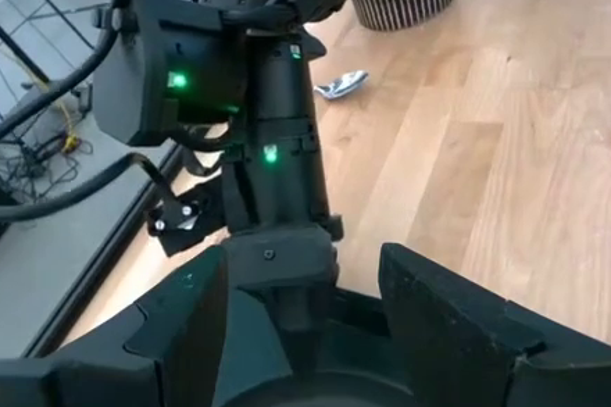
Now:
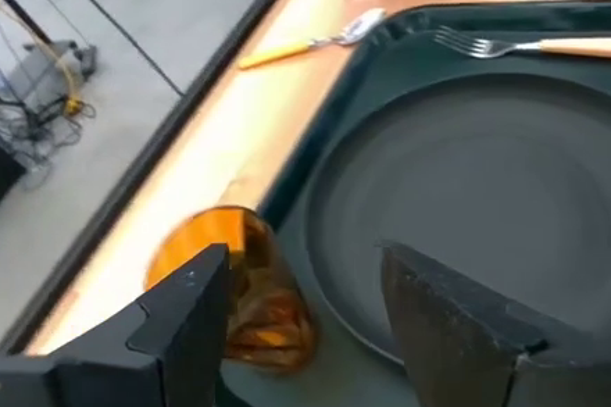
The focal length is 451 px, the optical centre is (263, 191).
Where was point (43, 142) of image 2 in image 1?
[41, 179]
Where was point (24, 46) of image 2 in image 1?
[22, 85]
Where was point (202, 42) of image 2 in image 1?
hidden
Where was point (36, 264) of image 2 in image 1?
[33, 303]
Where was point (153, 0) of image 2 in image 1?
hidden
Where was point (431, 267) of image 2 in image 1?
on the gripper
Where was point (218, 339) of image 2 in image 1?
on the gripper
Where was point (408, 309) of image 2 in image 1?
on the gripper
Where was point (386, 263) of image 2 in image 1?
on the gripper
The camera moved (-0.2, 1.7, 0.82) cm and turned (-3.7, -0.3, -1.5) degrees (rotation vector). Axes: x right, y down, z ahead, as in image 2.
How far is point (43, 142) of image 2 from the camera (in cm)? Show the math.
Same point in image 1: (41, 179)
Lens distortion: small
Without the rotation = (41, 179) rotated by (3.7, 0.3, 1.5) degrees = (44, 144)
Disparity in y = 144 - 142 = 2 px, too small to triangulate
Estimated depth: about 280.5 cm
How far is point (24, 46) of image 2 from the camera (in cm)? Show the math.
Same point in image 1: (22, 85)
Lens distortion: small
Without the rotation = (22, 85) rotated by (3.7, 0.3, 1.5) degrees = (24, 48)
Disparity in y = 48 - 46 = 2 px, too small to triangulate
Estimated depth: about 359.7 cm
